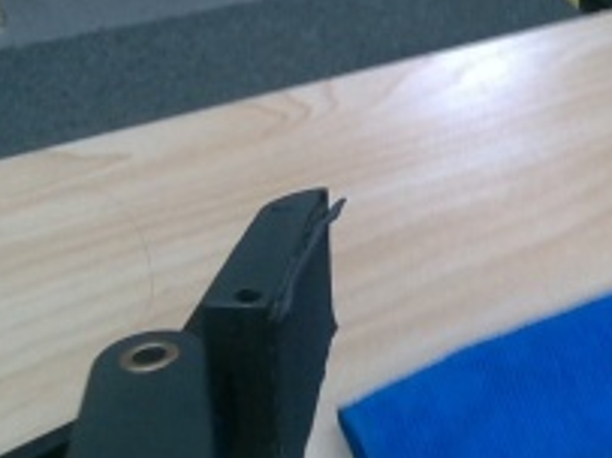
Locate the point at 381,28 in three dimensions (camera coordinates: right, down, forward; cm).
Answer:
(15.3, -40.4, 129.3)

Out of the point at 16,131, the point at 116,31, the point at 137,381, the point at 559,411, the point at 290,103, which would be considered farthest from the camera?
the point at 116,31

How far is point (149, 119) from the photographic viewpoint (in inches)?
45.39

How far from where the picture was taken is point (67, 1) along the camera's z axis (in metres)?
1.369

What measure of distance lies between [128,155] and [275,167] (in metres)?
0.063

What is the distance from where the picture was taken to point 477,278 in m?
0.248

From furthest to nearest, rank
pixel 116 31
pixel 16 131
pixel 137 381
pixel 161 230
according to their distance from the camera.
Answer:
pixel 116 31 → pixel 16 131 → pixel 161 230 → pixel 137 381

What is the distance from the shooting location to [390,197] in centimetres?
27.5

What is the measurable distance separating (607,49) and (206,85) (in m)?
0.944

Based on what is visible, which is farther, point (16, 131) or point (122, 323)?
point (16, 131)

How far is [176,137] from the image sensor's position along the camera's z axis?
0.984 ft

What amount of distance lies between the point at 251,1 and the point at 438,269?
121.9 centimetres

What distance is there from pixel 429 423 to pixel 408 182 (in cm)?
11.4

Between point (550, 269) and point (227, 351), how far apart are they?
203 mm

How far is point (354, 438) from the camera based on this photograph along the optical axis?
19.6 centimetres

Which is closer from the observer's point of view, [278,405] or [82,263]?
[278,405]

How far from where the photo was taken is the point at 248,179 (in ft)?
0.931

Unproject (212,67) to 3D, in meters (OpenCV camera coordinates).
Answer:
(-0.167, -0.298, 1.230)

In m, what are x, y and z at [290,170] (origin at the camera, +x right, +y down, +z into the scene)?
(-0.006, -0.026, 0.286)

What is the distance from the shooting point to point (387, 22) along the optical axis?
130.8cm

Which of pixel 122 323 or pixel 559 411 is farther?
pixel 122 323

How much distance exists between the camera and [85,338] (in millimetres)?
241

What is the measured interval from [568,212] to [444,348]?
0.086m
